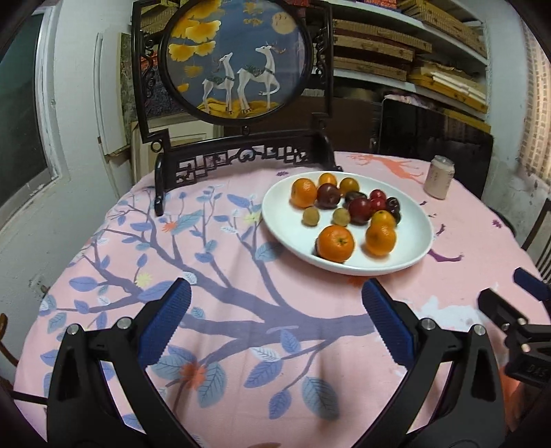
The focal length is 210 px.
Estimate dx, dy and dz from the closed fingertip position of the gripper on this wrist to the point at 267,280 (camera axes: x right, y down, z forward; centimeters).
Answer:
(-0.9, 3.3, 9.5)

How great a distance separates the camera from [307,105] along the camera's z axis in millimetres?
1023

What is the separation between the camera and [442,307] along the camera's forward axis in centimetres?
17.7

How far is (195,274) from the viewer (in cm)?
23.2

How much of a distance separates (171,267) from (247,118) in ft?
0.991

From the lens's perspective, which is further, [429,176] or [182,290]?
[429,176]

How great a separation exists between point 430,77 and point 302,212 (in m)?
1.278

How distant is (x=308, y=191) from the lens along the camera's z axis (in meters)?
0.316

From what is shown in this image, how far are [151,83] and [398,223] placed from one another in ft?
1.608

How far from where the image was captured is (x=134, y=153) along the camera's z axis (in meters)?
1.089

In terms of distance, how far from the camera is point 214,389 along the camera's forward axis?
0.126 m

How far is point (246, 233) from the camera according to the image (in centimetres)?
28.9

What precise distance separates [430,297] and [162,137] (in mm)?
492

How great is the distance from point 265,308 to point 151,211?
0.938ft

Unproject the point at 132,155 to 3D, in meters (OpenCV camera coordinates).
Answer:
(-0.927, -0.409, 1.096)

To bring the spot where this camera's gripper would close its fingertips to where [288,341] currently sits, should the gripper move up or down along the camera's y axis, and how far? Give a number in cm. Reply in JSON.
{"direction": "down", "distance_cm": 7.6}

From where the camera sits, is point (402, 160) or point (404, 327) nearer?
point (404, 327)

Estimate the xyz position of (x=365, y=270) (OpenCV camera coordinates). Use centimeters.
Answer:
(8.6, 5.0, 18.7)

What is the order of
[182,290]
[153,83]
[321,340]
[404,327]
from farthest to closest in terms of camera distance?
1. [153,83]
2. [321,340]
3. [182,290]
4. [404,327]

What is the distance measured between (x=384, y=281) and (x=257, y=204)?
228 millimetres

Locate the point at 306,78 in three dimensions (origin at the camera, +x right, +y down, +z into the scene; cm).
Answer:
(6.4, -29.8, 37.5)

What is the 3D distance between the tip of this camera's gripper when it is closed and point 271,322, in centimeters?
8.3

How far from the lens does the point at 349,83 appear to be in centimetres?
100.1

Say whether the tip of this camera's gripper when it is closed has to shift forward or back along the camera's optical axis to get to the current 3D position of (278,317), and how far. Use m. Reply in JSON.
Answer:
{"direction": "forward", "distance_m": 0.058}

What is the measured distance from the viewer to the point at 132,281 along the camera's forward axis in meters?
0.214

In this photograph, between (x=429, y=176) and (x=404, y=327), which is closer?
(x=404, y=327)

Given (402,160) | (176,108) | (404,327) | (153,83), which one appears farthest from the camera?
(176,108)
